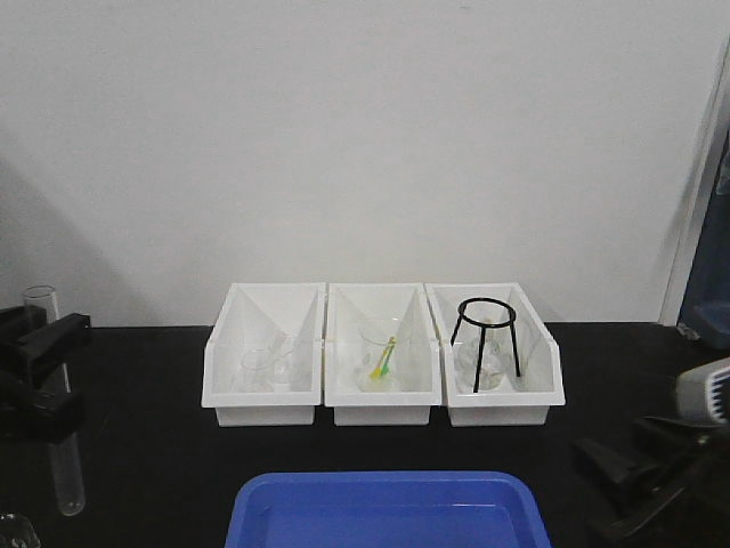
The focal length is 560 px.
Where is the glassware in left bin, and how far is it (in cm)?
(261, 369), 85.7 cm
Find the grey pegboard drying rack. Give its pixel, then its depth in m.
(706, 311), 0.963 m
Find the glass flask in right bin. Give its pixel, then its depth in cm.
(495, 371), 85.3 cm
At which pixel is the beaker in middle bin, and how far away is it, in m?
(379, 345), 0.937 m
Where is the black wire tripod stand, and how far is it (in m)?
(475, 299), 0.914 m
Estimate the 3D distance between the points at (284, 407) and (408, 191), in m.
0.40
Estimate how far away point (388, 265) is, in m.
0.97
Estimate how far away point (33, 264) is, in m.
0.96
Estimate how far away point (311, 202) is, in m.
0.92
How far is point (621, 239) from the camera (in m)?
0.97
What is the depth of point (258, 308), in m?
0.92
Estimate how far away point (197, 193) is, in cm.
91.4
